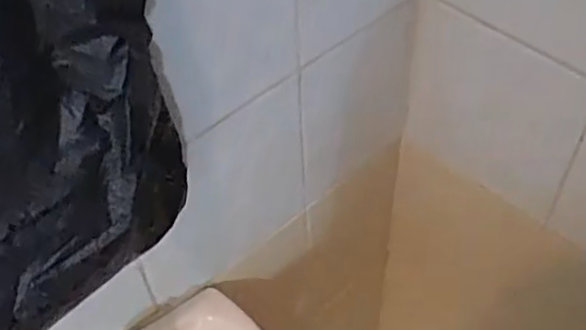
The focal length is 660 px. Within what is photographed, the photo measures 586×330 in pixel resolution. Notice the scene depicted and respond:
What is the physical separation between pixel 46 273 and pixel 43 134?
8.7 centimetres

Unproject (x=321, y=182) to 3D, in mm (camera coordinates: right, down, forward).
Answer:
(33, 21, 756)

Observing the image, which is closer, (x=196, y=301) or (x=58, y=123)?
(x=58, y=123)

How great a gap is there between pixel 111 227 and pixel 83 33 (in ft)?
0.391

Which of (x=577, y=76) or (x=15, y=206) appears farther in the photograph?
(x=577, y=76)

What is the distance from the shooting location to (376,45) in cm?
65.8

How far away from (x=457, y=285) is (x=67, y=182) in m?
0.750

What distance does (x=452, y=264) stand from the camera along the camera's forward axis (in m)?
0.988

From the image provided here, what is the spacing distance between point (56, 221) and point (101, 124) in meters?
0.064

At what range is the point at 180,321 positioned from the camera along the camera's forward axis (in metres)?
0.642

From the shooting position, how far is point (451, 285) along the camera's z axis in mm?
1007

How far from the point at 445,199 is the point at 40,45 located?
67.8 centimetres

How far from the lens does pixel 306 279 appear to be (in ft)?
3.012

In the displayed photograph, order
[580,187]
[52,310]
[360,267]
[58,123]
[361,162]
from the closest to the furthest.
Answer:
[58,123] < [52,310] < [580,187] < [361,162] < [360,267]

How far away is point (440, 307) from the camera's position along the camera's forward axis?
3.361ft

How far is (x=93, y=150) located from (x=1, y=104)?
0.058 m

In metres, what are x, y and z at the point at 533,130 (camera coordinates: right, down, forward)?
(0.239, -0.034, 0.655)

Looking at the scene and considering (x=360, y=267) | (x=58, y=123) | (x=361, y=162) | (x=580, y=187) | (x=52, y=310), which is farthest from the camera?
(x=360, y=267)

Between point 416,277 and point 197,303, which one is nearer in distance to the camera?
point 197,303

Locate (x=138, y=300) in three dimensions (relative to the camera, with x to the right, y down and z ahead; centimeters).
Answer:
(-14.5, 12.8, 61.6)

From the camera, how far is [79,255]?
1.319 feet

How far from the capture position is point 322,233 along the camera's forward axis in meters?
0.820

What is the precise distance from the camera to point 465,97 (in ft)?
2.225
